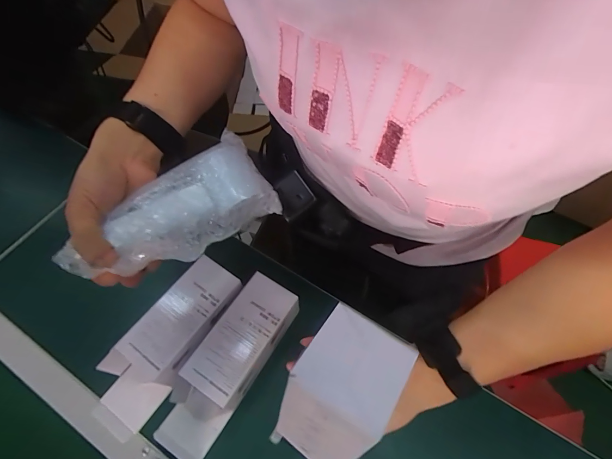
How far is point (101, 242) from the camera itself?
273 mm

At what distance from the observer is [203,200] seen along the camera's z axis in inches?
11.89

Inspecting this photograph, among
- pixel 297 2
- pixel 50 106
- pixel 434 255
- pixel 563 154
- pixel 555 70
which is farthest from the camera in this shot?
pixel 50 106

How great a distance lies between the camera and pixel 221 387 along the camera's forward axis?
0.41 meters

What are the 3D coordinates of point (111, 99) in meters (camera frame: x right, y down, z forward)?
(-0.819, -0.550, 1.426)

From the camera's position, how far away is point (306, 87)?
0.20m

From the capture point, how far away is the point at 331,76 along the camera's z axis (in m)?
0.19

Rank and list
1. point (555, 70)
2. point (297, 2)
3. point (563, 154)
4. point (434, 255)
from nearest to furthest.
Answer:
1. point (555, 70)
2. point (563, 154)
3. point (297, 2)
4. point (434, 255)

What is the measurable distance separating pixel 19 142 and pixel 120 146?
88.7 centimetres

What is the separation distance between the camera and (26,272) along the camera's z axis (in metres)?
0.58

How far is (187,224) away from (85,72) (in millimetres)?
1291

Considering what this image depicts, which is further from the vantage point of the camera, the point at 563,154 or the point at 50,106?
the point at 50,106

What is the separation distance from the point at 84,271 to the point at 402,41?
275mm

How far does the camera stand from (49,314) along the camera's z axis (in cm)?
66.9

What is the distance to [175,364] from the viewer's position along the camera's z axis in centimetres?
43.1

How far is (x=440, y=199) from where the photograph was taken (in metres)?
0.19

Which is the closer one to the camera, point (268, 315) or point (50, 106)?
point (268, 315)

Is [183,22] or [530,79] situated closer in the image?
[530,79]

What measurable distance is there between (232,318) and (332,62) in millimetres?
352

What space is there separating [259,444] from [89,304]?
0.53 metres

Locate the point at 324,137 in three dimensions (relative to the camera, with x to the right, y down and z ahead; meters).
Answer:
(0.012, -0.060, 0.220)

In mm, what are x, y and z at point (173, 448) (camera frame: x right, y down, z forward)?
(-164, 272, 419)

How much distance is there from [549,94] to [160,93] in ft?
1.06
